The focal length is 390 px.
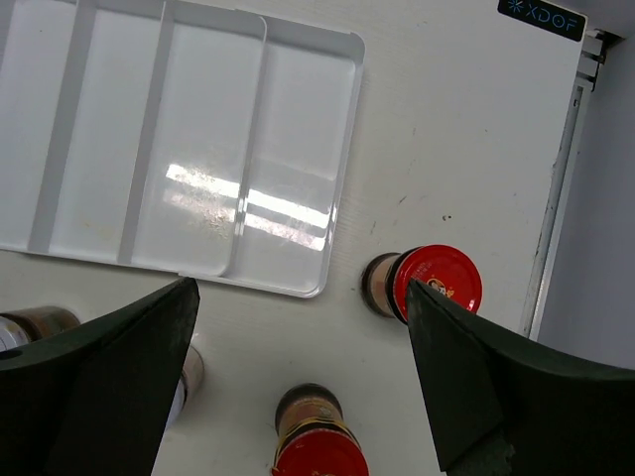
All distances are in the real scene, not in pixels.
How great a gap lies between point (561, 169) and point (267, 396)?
0.43 m

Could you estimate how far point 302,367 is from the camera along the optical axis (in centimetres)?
39.9

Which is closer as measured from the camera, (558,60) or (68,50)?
(68,50)

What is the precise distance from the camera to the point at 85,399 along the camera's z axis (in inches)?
3.05

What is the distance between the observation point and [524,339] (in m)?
0.09

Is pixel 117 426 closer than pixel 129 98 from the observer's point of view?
Yes

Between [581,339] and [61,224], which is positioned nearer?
[61,224]

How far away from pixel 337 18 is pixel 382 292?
0.31 meters

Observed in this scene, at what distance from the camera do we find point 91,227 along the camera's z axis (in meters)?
0.38

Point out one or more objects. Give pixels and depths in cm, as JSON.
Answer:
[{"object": "jar", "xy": [30, 322], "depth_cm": 31.2}]

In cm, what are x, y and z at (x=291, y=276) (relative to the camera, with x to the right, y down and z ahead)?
(-2.7, 3.3, 40.2)

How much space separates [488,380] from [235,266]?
1.114 feet

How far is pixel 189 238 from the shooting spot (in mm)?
393

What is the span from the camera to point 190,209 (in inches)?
15.54

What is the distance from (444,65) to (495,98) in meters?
0.07

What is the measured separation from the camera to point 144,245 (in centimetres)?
38.8

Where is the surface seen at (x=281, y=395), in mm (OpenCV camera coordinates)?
(-37, 154, 394)

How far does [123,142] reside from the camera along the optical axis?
393 millimetres
